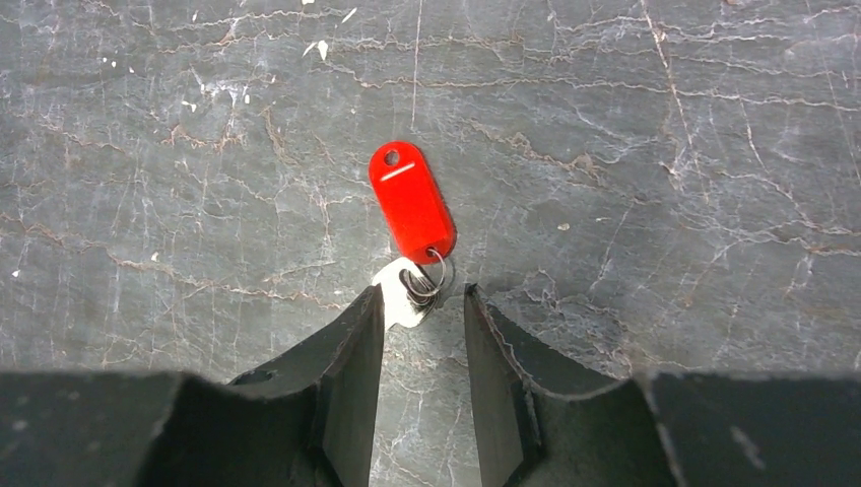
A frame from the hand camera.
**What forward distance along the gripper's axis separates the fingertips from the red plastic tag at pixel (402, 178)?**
about 4.2 centimeters

